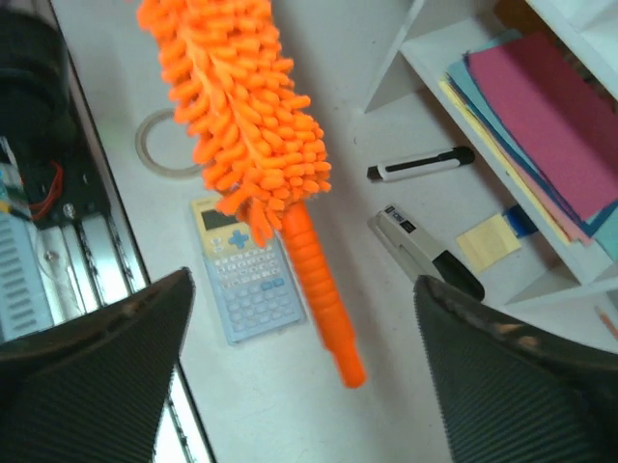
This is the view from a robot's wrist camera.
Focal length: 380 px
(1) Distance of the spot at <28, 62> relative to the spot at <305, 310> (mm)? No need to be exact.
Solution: 329 mm.
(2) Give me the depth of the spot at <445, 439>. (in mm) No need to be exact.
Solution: 398 mm.
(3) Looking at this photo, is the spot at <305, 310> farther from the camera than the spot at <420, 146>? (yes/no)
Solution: No.
